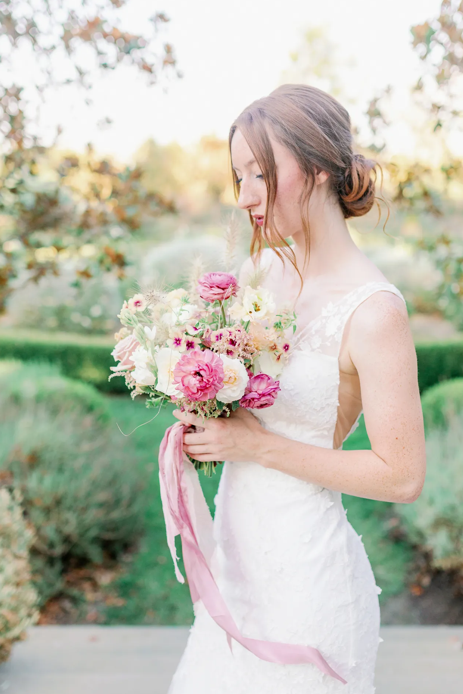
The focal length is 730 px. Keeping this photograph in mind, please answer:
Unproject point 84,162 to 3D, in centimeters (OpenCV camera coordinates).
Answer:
(-84, -107, 423)

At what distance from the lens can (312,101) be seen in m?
1.80

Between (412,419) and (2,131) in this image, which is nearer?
(412,419)

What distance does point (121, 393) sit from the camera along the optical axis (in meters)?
9.43

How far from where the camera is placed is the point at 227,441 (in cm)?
172

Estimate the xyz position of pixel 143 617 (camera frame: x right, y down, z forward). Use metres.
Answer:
(-0.59, 1.84, 5.00)

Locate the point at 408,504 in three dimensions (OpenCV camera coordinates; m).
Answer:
(1.37, 1.23, 5.65)

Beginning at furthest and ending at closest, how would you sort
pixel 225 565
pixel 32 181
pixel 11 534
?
pixel 32 181 → pixel 11 534 → pixel 225 565

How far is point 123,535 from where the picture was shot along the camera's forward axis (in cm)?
547

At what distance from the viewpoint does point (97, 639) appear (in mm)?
4127

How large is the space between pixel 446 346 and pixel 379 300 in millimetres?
7364

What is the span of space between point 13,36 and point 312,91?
2.44m

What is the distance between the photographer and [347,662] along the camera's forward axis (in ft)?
5.70

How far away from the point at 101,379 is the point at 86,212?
5.13 m

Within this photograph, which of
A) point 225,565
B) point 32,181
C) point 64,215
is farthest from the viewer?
point 32,181

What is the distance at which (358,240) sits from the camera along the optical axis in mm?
14523

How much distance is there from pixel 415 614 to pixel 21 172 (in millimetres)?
3836

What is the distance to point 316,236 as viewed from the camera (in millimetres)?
1899

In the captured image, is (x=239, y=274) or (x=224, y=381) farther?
(x=239, y=274)

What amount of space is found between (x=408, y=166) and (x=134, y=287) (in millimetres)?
3089

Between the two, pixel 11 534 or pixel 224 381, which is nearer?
pixel 224 381

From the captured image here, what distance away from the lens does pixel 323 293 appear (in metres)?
1.84

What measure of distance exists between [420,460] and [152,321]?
695mm
